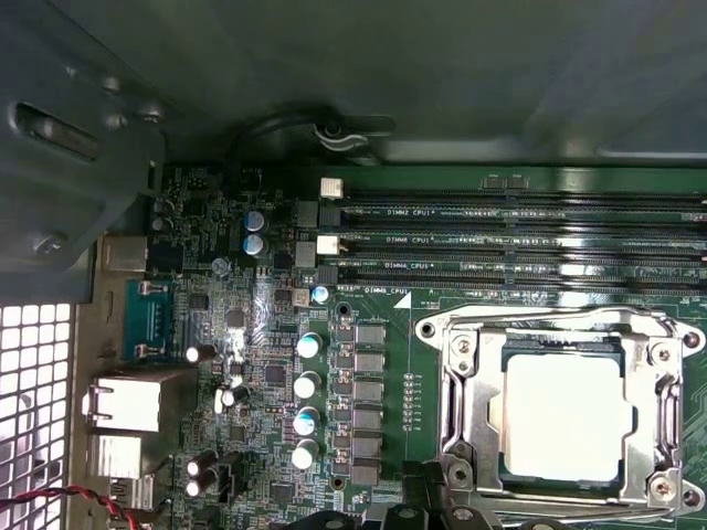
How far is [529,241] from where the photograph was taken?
160 millimetres

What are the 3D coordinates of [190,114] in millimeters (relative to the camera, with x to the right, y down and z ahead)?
(-49, -47, 130)

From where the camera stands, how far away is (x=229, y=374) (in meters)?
0.166

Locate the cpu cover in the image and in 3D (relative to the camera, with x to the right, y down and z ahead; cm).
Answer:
[470,424], at (4.2, 5.5, 15.7)

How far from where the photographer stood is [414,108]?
125 millimetres

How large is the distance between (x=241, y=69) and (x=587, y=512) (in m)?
0.175

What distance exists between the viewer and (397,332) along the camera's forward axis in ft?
0.534

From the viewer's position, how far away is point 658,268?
0.513ft

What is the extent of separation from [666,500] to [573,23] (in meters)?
0.153

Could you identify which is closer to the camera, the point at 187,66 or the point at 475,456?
the point at 187,66

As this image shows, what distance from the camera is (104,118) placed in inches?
4.27

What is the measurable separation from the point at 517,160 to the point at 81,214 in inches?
5.48

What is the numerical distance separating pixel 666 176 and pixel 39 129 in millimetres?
190

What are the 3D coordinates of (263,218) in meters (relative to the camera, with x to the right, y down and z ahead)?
(-0.033, -0.020, 0.162)

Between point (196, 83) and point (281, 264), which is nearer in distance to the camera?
point (196, 83)

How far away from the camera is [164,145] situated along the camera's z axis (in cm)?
14.0

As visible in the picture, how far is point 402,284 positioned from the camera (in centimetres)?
16.3
